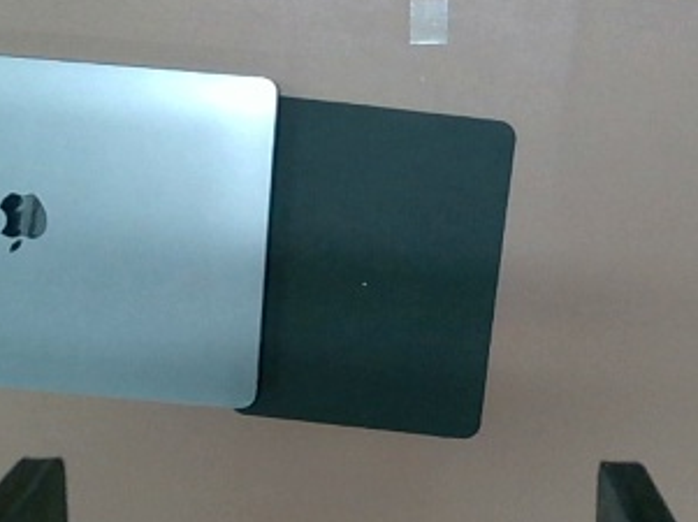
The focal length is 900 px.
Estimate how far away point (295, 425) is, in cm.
58.1
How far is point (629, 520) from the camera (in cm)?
12.7
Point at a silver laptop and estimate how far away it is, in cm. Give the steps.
Position in the image: (15, 223)
Opposite edges: (12, 386), (40, 60)
Size in pixels = √((40 - 12)² + (386 - 60)²) = 327 px
Real size ≈ 20.7 cm
Distance from the camera = focal length × real size / size in pixels = 900 × 20.7 / 327 = 57.0 cm
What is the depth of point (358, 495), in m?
0.584
